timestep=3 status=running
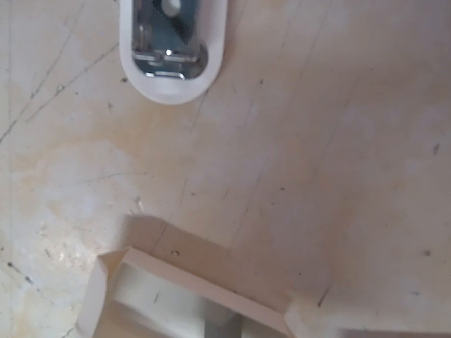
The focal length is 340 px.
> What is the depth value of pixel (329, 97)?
Approx. 4.0 in
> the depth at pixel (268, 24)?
Approx. 3.8 in
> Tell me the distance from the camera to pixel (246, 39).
Approx. 3.8 in
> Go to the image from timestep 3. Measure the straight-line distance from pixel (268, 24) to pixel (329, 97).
Approx. 1.0 in
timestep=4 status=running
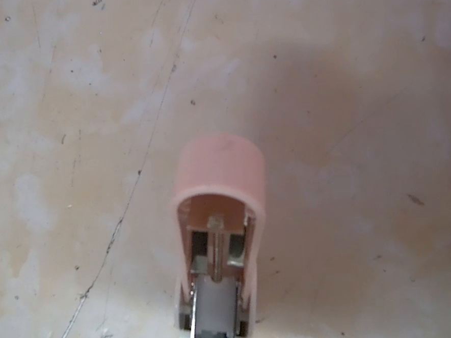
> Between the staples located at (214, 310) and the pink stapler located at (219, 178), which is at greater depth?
The staples
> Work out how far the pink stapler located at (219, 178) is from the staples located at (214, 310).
Approx. 2.4 in
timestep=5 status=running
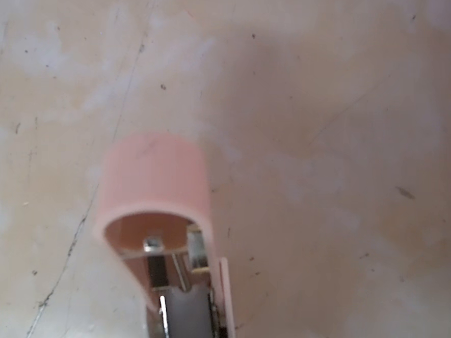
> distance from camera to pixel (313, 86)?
Approx. 5.0 in
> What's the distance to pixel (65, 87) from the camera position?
Approx. 4.9 in
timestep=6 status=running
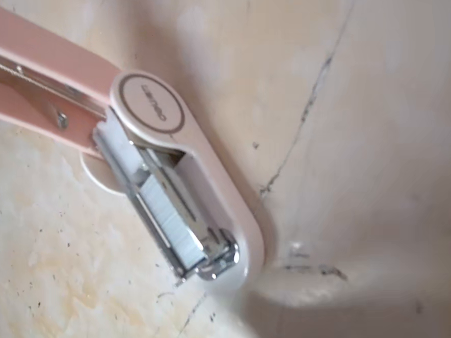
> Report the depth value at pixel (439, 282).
Approx. 2.9 in
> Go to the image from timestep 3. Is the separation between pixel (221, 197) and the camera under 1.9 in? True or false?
False
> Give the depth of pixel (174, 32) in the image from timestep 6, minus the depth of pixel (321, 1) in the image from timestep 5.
-0.9 in
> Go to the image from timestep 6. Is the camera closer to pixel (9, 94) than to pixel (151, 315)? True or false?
True
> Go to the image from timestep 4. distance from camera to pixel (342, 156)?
Approx. 5.5 in
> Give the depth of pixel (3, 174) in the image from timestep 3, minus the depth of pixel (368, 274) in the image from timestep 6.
0.8 in
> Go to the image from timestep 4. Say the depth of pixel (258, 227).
Approx. 3.2 in
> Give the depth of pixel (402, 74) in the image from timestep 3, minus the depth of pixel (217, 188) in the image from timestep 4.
1.1 in
